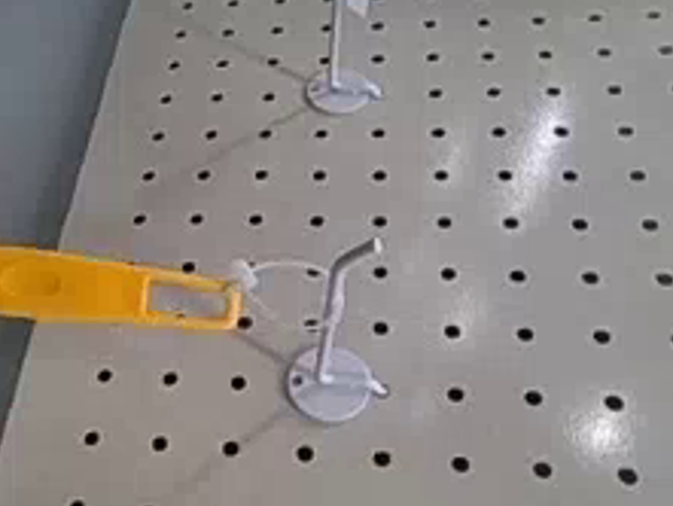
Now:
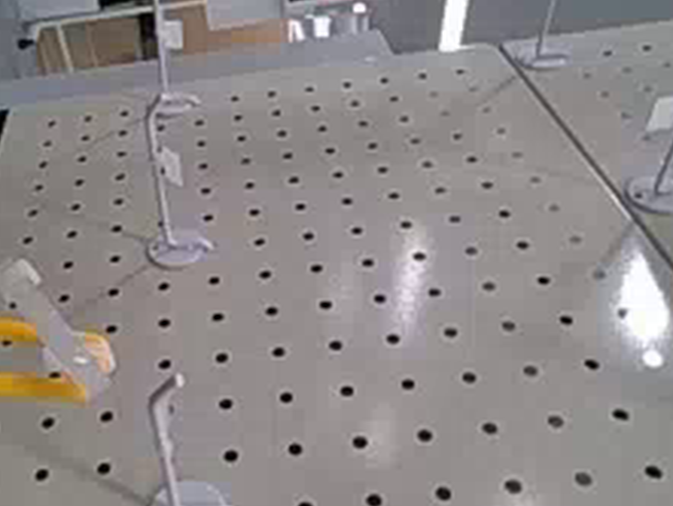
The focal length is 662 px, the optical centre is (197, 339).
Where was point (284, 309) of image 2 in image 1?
[455, 174]
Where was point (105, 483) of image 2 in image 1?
[244, 337]
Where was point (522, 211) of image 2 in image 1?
out of view
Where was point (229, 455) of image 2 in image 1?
[379, 327]
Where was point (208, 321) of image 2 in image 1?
[368, 179]
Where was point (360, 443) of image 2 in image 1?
[525, 335]
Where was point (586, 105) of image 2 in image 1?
out of view
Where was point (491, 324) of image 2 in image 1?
out of view
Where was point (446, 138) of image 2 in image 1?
out of view
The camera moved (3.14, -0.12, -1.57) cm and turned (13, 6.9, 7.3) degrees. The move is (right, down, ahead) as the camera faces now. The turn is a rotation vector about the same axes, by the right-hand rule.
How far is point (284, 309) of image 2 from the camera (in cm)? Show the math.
Match in image 1: (455, 174)
Lens distortion: small
With the camera's turn undone = (455, 174) rotated by (-13, -6.9, -7.3) degrees = (348, 306)
Shift in x = 348 − 284 = 64 px
Pixels from centre = 348 − 197 = 151 px
Depth = (focal length × move right − pixels from centre × move ahead) / shift = (662 × 3.14 − 151 × (-1.57)) / 64 = (2078.68 − (-237.07)) / 64 = 2315.75 / 64 = 36.2 cm
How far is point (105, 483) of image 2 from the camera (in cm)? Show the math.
Match in image 1: (244, 337)
Lens distortion: small
With the camera's turn undone = (244, 337) rotated by (-13, -6.9, -7.3) degrees = (173, 488)
Shift in x = 173 − 105 = 68 px
Pixels from centre = 173 − 197 = -24 px
Depth = (focal length × move right − pixels from centre × move ahead) / shift = (662 × 3.14 − (-24) × (-1.57)) / 68 = (2078.68 − 37.68) / 68 = 2041 / 68 = 30.0 cm
